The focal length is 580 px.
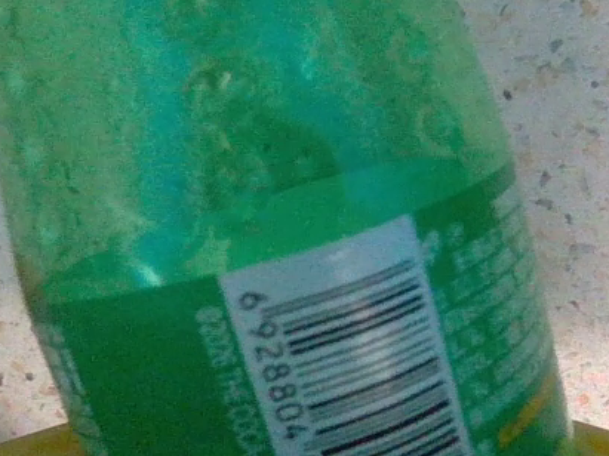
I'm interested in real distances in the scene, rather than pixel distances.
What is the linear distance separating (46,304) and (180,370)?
0.022 meters

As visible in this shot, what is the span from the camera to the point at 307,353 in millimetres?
66

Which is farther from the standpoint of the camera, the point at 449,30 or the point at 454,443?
the point at 449,30

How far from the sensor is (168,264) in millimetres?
67

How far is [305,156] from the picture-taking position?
7.3 cm

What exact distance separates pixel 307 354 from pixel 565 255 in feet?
0.204

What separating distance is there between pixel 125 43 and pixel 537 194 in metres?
0.073

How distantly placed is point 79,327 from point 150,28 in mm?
40

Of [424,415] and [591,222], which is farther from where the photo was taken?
[591,222]

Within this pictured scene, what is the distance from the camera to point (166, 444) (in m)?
0.068

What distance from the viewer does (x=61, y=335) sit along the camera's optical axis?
0.237ft

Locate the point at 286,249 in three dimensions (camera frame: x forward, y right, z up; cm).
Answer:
(6.5, -0.2, -0.2)

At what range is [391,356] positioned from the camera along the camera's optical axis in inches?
2.64

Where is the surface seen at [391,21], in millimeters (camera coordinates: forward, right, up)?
(90, 14, 32)

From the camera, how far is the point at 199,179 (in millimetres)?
71

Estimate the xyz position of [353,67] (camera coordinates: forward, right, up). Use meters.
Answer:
(0.082, 0.007, 0.023)

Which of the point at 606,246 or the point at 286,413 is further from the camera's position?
the point at 606,246

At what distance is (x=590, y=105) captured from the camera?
100 millimetres

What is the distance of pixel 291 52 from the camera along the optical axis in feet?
0.260

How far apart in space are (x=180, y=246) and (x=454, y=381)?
0.120 ft

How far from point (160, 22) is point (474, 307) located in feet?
0.183
